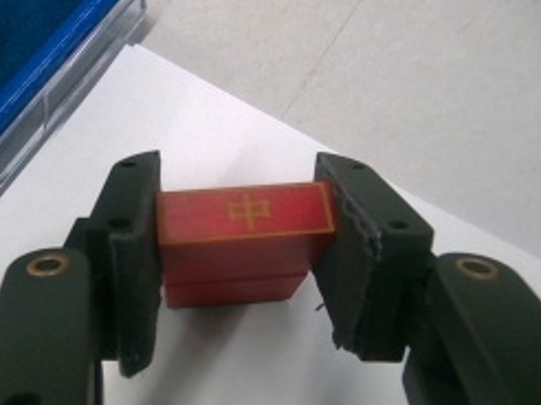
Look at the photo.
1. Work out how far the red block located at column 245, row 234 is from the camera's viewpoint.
9.5 centimetres.
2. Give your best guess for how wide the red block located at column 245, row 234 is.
3.5 centimetres.
